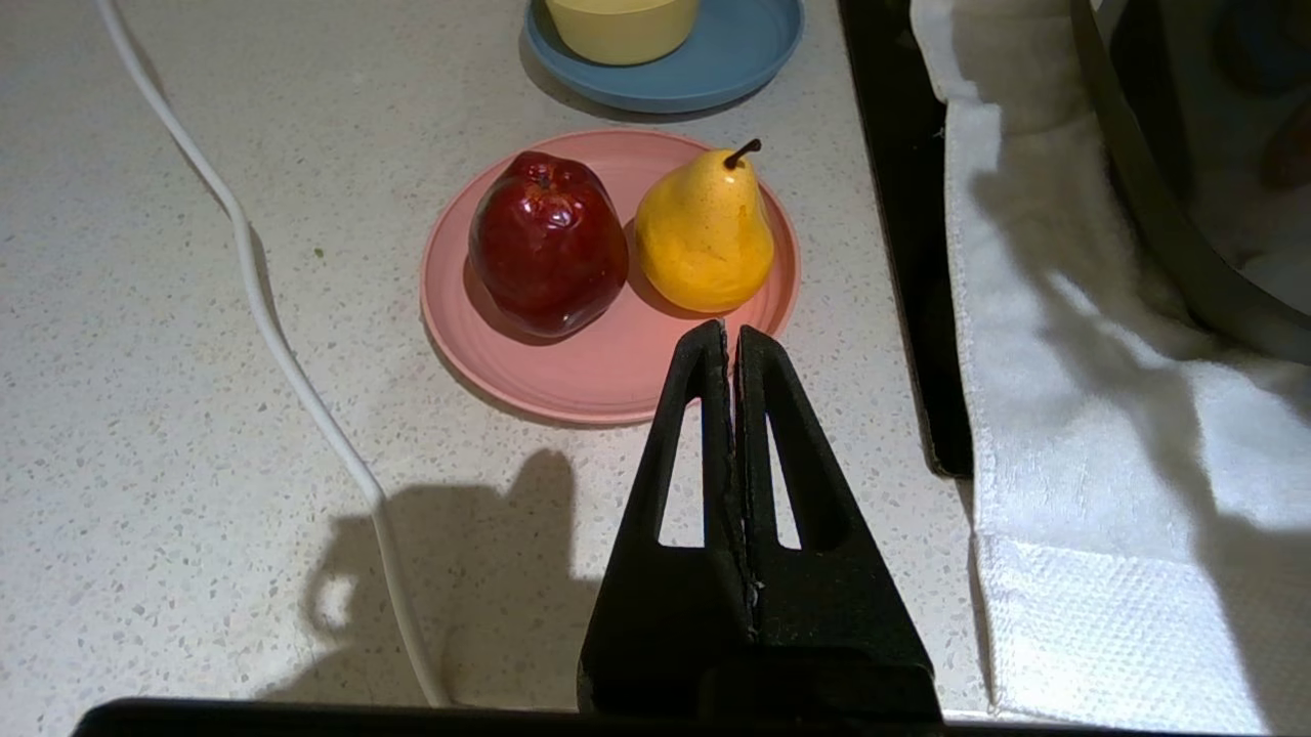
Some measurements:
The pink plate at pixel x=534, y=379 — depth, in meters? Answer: about 0.331 m
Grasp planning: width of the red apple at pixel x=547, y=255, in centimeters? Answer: about 7.4 cm
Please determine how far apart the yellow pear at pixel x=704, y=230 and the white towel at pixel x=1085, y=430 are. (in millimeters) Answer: about 205 mm
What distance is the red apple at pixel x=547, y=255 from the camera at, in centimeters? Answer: about 28.8 cm
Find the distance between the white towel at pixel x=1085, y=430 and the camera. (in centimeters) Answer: about 31.5 cm
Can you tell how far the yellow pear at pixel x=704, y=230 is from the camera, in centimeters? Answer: about 30.3 cm
